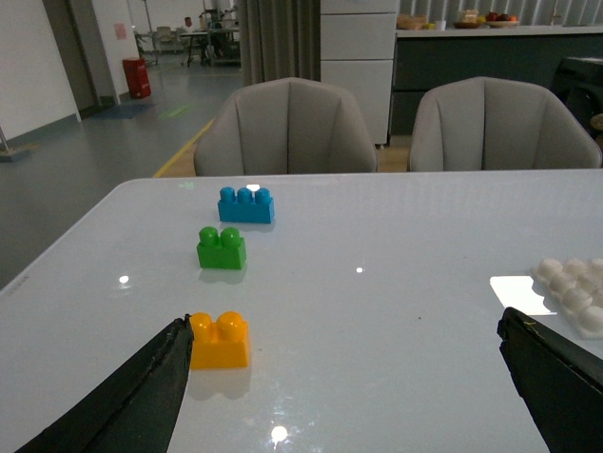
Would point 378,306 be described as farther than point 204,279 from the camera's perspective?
No

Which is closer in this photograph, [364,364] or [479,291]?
[364,364]

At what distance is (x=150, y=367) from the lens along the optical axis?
79mm

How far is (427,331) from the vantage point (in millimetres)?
439

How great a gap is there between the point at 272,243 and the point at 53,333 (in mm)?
325

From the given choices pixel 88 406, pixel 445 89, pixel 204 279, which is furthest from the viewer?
pixel 445 89

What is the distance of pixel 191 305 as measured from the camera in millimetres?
497

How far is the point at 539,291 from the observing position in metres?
0.487

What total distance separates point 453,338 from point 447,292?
0.277 feet

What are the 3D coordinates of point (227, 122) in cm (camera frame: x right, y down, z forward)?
(-20.0, -28.3, 103.6)

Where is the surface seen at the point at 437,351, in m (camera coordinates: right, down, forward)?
(0.149, 0.137, 0.412)

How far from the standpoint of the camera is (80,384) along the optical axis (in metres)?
0.393

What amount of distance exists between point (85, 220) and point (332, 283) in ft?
1.688

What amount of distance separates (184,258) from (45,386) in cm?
25.2

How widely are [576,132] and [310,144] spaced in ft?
2.193

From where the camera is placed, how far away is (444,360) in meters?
0.401

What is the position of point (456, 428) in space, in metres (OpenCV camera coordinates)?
(0.139, 0.182, 0.335)

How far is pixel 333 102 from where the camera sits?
99.6 centimetres

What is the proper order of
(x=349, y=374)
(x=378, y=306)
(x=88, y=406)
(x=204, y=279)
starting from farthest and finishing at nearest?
(x=204, y=279), (x=378, y=306), (x=349, y=374), (x=88, y=406)

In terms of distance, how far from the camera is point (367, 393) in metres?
0.371

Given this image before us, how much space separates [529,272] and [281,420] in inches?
15.70

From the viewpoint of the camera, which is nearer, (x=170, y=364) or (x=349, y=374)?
(x=170, y=364)

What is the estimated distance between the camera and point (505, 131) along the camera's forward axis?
100.7 centimetres
